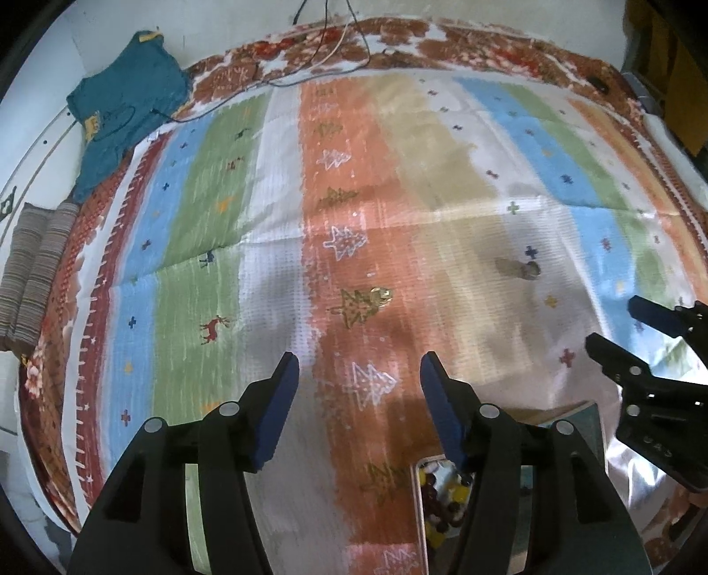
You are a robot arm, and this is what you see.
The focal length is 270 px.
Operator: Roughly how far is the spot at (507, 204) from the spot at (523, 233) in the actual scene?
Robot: 4.0 centimeters
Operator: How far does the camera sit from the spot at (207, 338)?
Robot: 22.6 centimeters
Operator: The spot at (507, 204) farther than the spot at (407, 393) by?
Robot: 6.4 centimeters
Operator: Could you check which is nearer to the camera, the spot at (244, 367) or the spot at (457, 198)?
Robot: the spot at (244, 367)
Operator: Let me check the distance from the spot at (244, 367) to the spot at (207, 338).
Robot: 5.1 centimeters
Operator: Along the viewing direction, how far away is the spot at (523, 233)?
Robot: 25.0 centimeters
